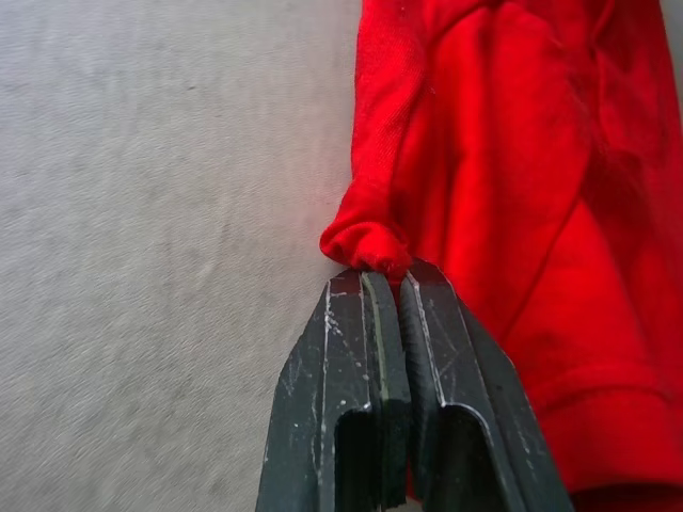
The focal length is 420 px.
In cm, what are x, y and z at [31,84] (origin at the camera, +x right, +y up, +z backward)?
(-7.2, 3.9, -9.7)

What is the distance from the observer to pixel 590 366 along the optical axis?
3.68 inches

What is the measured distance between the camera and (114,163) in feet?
0.321

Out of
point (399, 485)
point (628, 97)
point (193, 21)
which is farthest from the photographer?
point (628, 97)

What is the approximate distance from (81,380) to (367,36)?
11.1 cm

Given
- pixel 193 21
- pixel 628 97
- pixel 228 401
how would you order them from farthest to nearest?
pixel 628 97 → pixel 193 21 → pixel 228 401

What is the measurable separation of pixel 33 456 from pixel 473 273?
0.317 ft

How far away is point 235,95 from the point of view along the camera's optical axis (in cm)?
11.7

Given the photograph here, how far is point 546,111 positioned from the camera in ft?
0.430

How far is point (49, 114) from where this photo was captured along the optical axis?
96 millimetres

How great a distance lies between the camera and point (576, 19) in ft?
0.555

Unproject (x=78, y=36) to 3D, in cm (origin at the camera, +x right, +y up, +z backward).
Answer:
(-6.6, 5.5, -10.5)

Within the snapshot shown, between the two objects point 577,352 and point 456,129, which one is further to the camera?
point 456,129

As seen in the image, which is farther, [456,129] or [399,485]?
[456,129]

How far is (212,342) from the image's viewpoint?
0.090 m

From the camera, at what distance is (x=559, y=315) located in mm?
101

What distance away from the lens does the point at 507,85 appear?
0.131 meters

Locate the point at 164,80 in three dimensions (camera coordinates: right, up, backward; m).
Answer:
(-0.047, 0.046, -0.111)

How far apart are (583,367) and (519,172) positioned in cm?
5.6

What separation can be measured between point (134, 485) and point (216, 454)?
0.049ft

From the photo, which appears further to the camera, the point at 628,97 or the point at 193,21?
the point at 628,97

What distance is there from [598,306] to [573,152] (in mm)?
51

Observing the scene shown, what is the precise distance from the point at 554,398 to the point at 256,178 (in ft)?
0.293
